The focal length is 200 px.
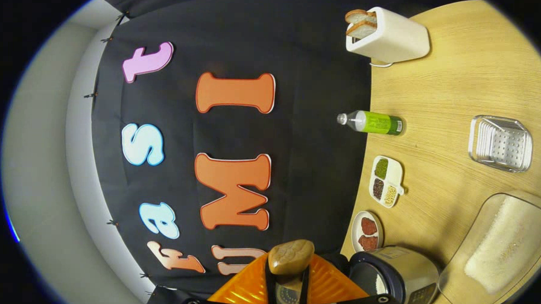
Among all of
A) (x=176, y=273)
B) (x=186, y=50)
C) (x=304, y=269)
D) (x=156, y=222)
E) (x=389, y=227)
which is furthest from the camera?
(x=176, y=273)

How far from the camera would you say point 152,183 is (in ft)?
2.490

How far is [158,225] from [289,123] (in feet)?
2.803

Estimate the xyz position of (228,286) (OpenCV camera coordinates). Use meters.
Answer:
(-0.025, 0.081, 0.078)

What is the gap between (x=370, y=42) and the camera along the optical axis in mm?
352

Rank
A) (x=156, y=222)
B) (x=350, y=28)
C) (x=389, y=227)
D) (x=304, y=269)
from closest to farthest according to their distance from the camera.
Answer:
(x=304, y=269) → (x=350, y=28) → (x=389, y=227) → (x=156, y=222)

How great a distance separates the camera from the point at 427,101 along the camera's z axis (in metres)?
0.369

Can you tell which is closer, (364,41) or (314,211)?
(364,41)

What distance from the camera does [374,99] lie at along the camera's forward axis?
0.667 meters

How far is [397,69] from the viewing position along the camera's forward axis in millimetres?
480

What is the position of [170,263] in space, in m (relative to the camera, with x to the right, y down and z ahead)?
(-0.636, 0.757, 0.879)

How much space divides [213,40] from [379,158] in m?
0.816

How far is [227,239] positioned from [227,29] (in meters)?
1.065

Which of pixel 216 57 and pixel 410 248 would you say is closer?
pixel 410 248

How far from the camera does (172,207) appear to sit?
31.01 inches

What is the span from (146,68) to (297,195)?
3.045 ft

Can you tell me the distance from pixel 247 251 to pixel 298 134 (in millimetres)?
706

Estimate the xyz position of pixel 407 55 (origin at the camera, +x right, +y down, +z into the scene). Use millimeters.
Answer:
(348, -301, 349)

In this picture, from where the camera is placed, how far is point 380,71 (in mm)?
588

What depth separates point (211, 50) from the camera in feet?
2.104

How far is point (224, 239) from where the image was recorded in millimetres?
841

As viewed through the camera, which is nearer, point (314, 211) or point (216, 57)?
point (216, 57)
